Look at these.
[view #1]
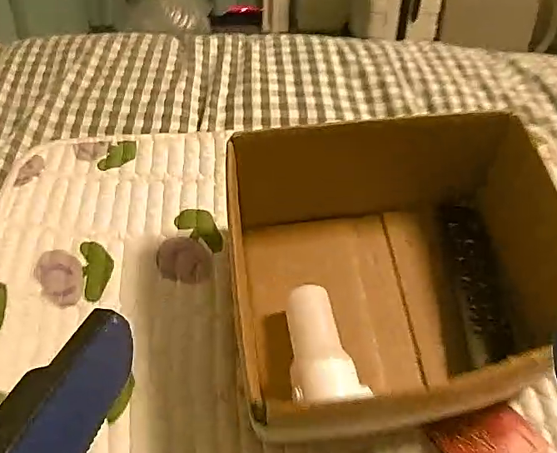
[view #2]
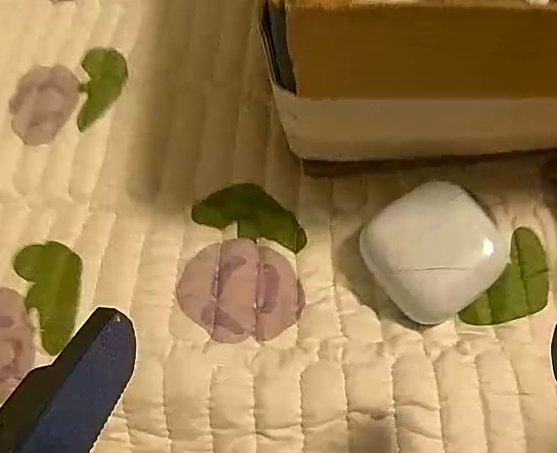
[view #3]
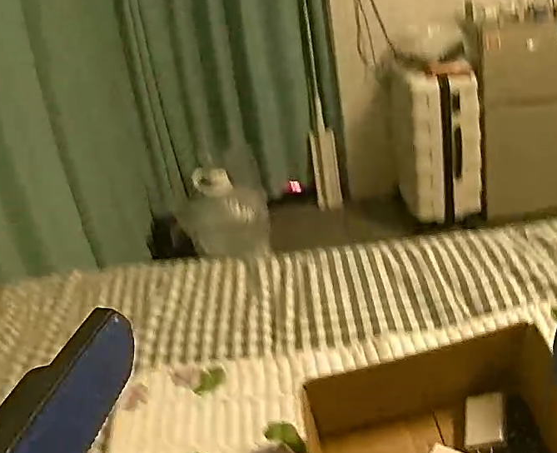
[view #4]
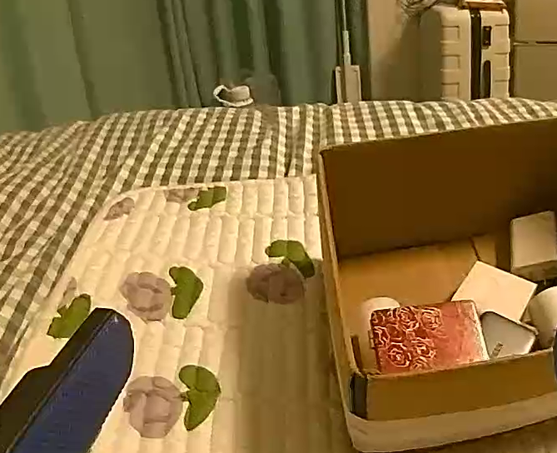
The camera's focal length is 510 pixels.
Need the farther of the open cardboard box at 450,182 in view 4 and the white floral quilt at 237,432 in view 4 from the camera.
The open cardboard box.
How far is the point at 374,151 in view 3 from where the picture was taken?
Maybe 2325 mm.
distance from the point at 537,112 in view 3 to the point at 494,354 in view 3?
~1642 mm
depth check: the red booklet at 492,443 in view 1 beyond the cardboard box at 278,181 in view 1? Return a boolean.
False
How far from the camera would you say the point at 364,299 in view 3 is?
642 mm from the camera.
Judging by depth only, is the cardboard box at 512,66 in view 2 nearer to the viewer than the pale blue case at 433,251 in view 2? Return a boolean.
True
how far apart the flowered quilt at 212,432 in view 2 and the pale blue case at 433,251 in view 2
Looks like 102 mm.
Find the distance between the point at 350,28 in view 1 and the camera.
Roughly 2161 mm.
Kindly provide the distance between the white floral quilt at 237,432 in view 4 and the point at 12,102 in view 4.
About 1216 mm apart.
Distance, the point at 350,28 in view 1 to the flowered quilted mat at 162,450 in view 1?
They're about 2153 mm apart.
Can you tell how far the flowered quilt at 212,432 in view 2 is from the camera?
I'd estimate 167 mm.
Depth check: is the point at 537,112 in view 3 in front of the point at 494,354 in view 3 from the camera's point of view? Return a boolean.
False
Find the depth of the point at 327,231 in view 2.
I'd estimate 209 mm.
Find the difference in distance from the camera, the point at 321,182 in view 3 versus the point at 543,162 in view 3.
That's about 545 mm.
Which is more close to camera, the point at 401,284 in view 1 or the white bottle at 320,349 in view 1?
The nearer one is the white bottle at 320,349 in view 1.
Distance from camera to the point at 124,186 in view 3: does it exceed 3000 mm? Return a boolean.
False
